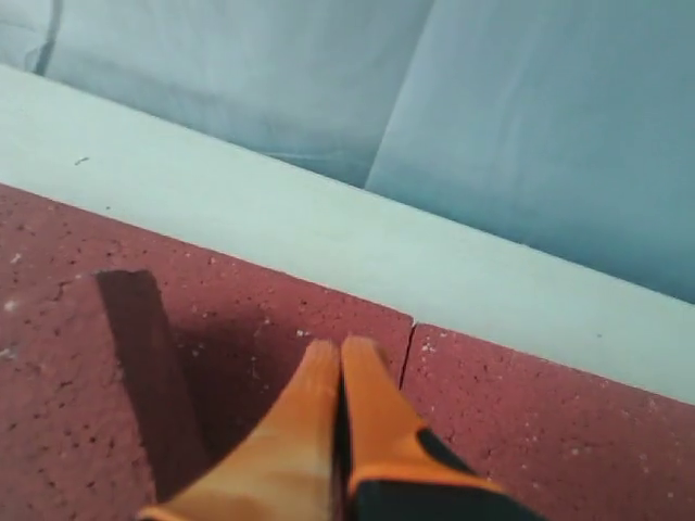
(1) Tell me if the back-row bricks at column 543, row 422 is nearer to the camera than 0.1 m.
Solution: No.
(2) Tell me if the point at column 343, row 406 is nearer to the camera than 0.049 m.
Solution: No.
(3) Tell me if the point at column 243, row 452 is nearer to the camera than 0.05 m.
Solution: No.
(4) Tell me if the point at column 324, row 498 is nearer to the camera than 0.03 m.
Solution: No.
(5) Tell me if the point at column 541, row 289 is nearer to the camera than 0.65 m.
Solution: Yes.
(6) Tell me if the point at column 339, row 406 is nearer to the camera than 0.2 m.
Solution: Yes.
